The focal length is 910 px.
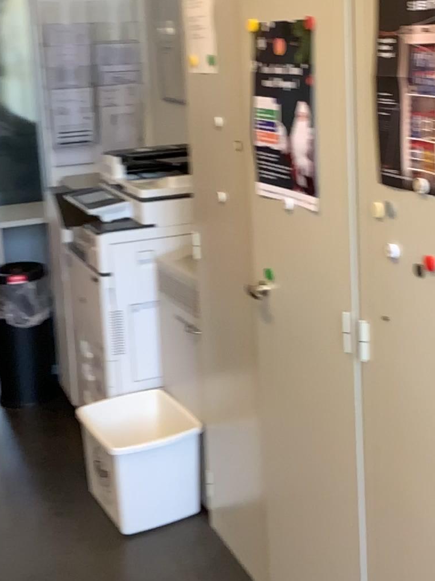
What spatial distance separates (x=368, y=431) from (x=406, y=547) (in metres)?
0.25

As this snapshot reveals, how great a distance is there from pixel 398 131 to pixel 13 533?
6.68 ft

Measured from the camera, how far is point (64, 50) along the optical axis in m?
4.47

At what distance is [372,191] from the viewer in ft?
6.01

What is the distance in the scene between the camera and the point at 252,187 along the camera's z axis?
94.5 inches

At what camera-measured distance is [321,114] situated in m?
1.98

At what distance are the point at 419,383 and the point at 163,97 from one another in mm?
3061

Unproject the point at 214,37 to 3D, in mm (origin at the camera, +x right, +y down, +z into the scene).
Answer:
(-9, -713, 2529)

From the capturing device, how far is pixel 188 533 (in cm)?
307

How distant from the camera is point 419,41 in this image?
1.58m

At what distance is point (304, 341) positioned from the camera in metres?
2.23

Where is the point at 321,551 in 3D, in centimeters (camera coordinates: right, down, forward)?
(26, 64, 233)

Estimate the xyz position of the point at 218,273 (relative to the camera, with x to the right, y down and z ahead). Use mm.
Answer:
(5, -54, 2759)

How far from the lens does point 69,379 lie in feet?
13.6

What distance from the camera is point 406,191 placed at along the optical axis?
1.72 m
